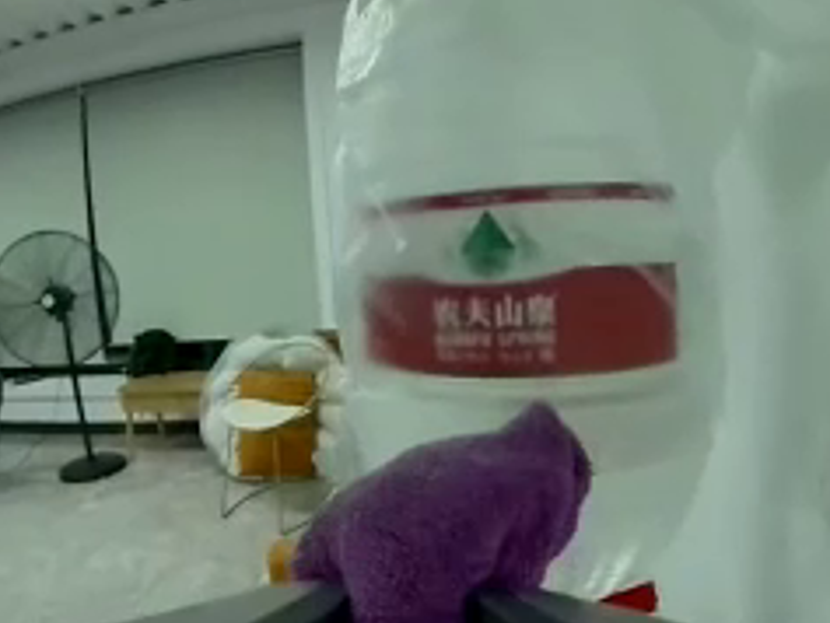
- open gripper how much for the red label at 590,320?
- 4.8 cm
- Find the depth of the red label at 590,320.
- 26.1 cm
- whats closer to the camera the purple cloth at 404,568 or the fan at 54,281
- the purple cloth
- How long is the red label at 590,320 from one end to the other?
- 17.2 cm
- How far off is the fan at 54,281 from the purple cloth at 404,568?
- 336.5 cm
